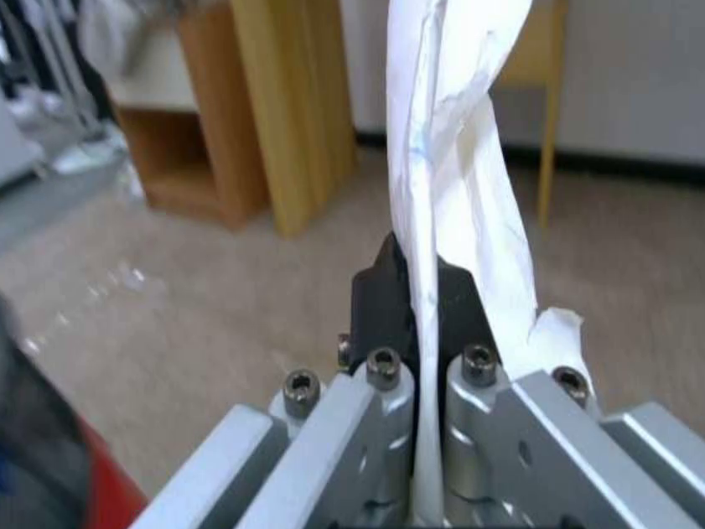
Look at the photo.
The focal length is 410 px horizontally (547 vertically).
The camera depth at point x=640, y=153 is 107.1 centimetres.
Seen from the camera, of point x=642, y=164 and point x=423, y=124 the further one is point x=642, y=164.
The range from the camera to point x=650, y=190 is 103.8 centimetres.
Measured from the camera, point x=521, y=187 is 115.5 centimetres away.
Judging by eye, point x=645, y=158 is 106.4 centimetres from the camera.
The image puts point x=277, y=230 at a depth of 118.1 centimetres.
